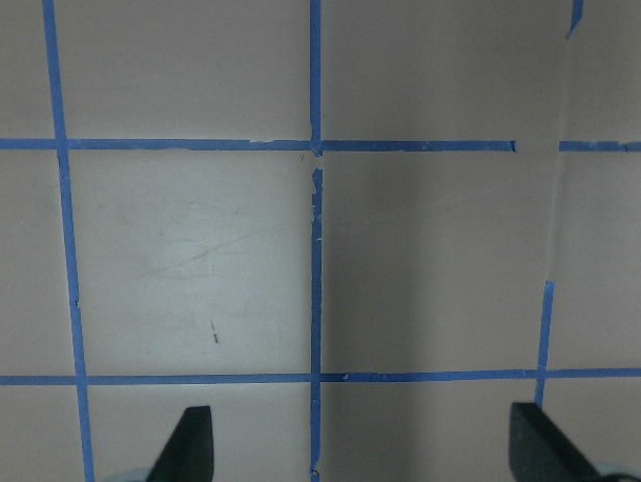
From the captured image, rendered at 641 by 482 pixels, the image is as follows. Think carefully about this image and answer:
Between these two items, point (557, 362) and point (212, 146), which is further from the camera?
point (557, 362)

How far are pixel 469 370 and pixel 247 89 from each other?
36.1 centimetres

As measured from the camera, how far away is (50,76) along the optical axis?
17.29 inches

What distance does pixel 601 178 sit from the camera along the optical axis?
0.480m

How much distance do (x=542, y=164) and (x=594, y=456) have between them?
1.086 ft

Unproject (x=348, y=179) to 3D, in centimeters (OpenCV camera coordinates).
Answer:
(2.7, -5.9, 47.0)

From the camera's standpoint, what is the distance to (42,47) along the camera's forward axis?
1.425ft

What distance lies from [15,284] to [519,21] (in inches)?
21.30

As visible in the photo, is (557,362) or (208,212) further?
(557,362)

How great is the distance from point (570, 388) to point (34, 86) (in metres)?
0.611

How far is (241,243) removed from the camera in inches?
18.79

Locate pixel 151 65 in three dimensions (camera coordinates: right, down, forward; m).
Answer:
(-0.153, -0.159, 0.442)

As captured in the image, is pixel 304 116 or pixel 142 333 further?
pixel 142 333

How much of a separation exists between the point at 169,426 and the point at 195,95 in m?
0.337

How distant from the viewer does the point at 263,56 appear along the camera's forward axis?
0.445 m

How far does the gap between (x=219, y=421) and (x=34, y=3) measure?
43.3 cm

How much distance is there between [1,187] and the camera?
0.456 metres

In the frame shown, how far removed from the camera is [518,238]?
0.488 metres

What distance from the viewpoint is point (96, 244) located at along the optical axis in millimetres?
471

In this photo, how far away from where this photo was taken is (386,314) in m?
0.498

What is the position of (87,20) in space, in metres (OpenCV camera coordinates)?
(-0.207, -0.196, 0.432)
